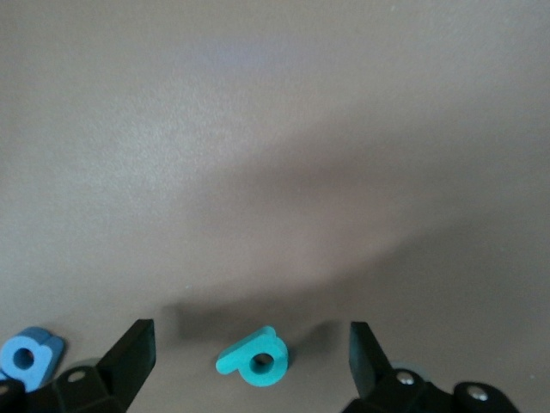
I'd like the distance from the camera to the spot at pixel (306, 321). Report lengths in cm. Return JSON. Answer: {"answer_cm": 16.1}
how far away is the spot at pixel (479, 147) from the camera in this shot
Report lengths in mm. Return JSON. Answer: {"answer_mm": 147}
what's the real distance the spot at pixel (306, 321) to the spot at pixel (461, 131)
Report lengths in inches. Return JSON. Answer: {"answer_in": 4.4}
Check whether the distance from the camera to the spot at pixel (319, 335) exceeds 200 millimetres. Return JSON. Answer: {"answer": false}
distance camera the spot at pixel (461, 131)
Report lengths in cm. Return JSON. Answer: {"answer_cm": 14.6}
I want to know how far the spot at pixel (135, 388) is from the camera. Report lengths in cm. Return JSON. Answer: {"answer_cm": 12.7}
